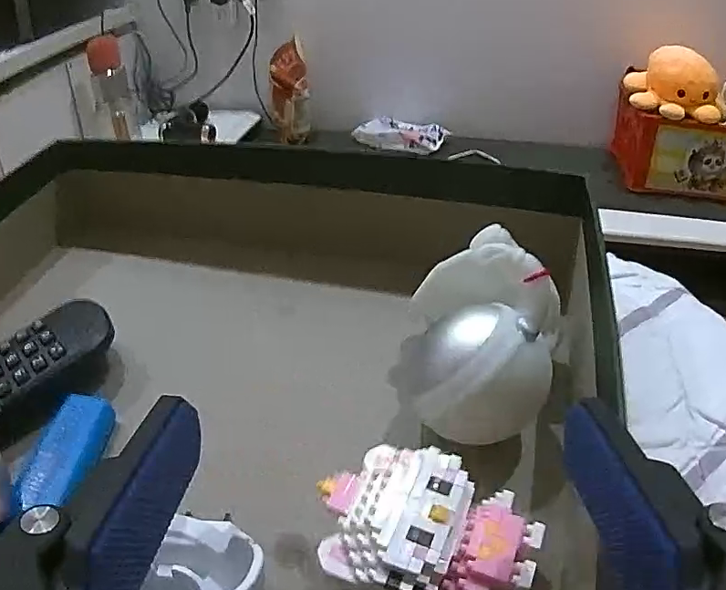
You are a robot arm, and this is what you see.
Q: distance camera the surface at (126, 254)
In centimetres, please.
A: Roughly 27.4 cm
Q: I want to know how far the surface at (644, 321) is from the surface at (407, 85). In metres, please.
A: Roughly 1.003 m
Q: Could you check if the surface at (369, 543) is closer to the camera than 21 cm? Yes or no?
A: Yes
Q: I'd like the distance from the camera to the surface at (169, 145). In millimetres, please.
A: Roughly 254 mm
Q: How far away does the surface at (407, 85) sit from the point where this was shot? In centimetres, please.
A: Roughly 111.6 cm
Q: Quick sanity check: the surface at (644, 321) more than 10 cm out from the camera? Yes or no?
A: Yes
